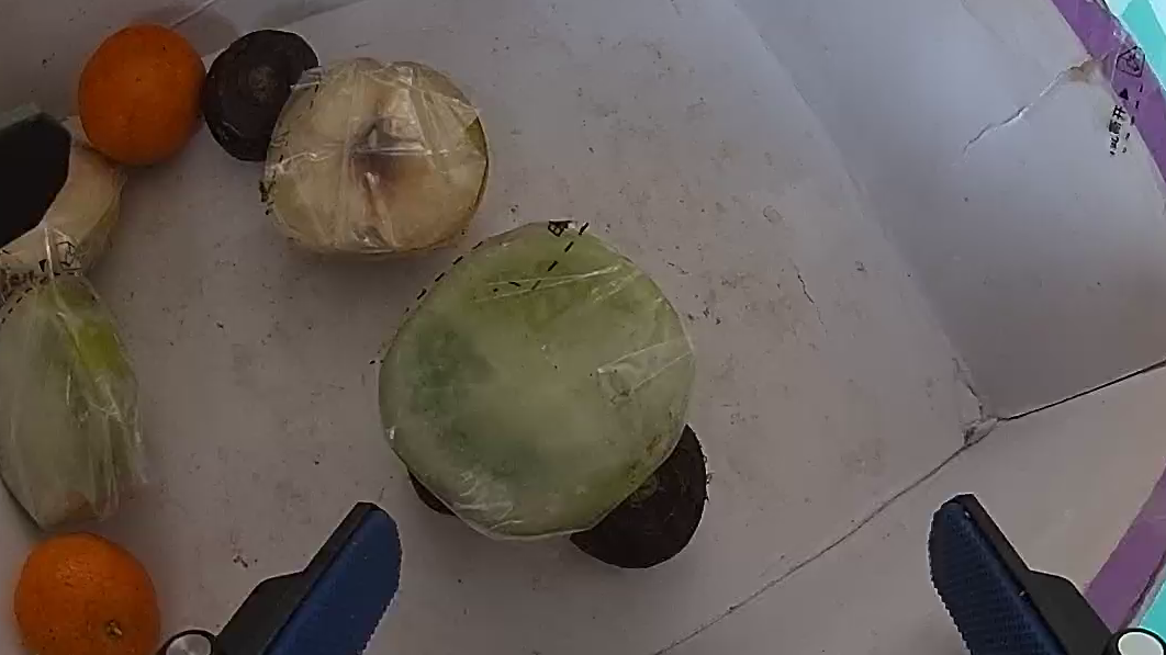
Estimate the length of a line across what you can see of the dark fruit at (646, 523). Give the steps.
True size: about 3.6 cm
Edge pixels: (604, 563), (706, 468)
Apparent size = sqrt((706 - 604)^2 + (563 - 468)^2) = 139 px
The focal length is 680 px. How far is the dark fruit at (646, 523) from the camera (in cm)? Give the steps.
Distance from the camera = focal length * true size / apparent size = 680 * 3.6 / 139 = 17.6 cm
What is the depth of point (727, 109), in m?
0.237
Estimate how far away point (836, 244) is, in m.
0.231
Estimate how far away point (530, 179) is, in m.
0.208
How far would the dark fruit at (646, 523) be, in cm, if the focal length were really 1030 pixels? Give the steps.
Distance from the camera = focal length * true size / apparent size = 1030 * 3.6 / 139 = 26.7 cm
